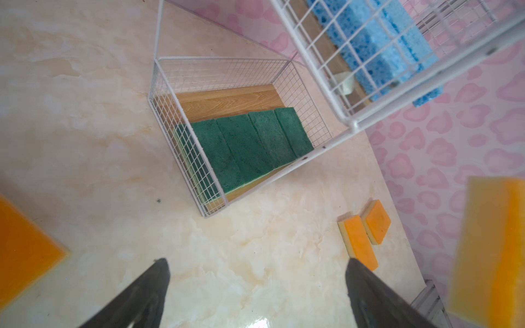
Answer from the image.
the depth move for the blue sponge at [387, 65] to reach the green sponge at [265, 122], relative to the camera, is farther
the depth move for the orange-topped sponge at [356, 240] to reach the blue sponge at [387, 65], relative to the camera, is closer
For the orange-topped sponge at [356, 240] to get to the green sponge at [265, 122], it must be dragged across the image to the left.
